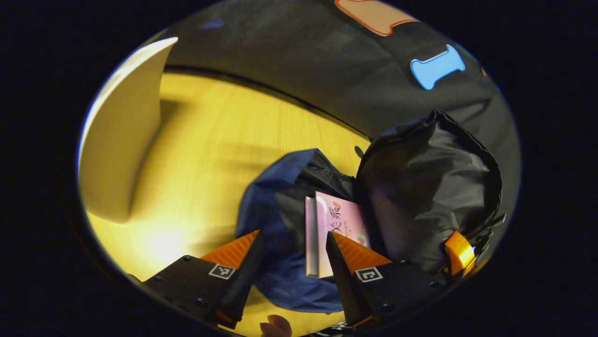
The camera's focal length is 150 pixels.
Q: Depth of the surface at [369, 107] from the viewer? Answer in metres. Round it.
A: 0.39m from the camera.
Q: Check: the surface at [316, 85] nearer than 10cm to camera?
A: No.
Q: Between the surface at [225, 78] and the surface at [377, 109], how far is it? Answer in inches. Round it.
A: Roughly 18in in a straight line.
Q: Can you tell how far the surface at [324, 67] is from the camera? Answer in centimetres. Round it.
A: The depth is 25cm.
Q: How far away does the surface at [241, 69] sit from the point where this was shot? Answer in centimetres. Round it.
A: Around 23cm.
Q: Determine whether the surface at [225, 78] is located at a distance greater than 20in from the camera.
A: No.
